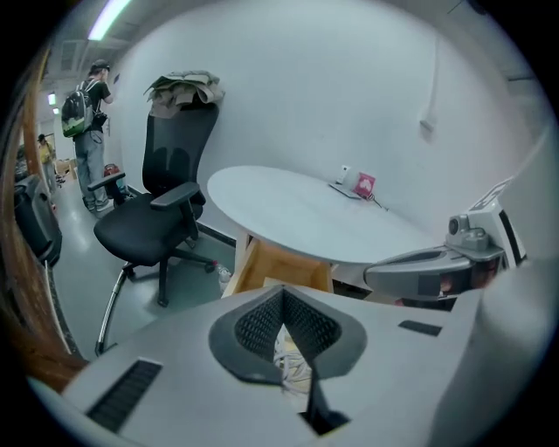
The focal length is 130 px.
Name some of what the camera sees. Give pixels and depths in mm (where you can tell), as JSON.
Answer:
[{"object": "person", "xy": [88, 95]}, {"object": "drawer", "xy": [280, 267], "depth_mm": 392}]

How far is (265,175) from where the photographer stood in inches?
16.85

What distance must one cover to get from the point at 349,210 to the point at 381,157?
0.466 m

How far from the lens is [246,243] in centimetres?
34.3

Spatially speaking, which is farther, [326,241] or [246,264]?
[246,264]

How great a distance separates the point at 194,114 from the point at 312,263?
2.795 ft

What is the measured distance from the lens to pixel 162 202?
33.6cm

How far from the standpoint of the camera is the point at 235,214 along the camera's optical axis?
0.190 m

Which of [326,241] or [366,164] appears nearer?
[326,241]

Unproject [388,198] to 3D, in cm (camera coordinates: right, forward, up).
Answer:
(60.5, 61.6, 13.3)

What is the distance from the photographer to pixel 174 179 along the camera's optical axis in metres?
0.619

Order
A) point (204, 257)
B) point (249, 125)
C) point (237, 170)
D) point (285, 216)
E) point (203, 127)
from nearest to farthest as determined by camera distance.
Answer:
1. point (285, 216)
2. point (237, 170)
3. point (203, 127)
4. point (249, 125)
5. point (204, 257)

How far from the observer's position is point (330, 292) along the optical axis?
26.3 cm

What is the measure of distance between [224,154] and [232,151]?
6.7 cm

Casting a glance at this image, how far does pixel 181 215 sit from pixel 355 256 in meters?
0.676

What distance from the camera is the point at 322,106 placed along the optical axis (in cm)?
50.4

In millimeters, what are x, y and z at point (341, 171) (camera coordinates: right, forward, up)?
(315, 619, 261)

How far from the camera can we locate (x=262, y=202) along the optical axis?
252 millimetres
